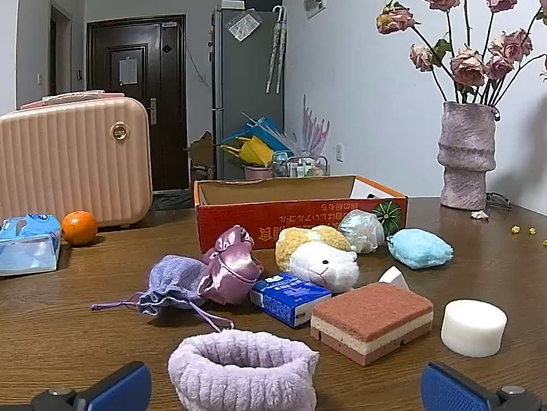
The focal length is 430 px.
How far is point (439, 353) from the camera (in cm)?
35.5
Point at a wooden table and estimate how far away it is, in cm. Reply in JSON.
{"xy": [7, 337], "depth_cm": 36.5}
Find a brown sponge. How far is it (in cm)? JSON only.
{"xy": [372, 321], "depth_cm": 34.9}
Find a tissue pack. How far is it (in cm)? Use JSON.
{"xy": [26, 250], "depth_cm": 50.9}
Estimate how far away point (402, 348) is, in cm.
36.4
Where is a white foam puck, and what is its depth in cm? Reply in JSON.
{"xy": [474, 326], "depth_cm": 33.9}
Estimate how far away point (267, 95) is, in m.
3.159
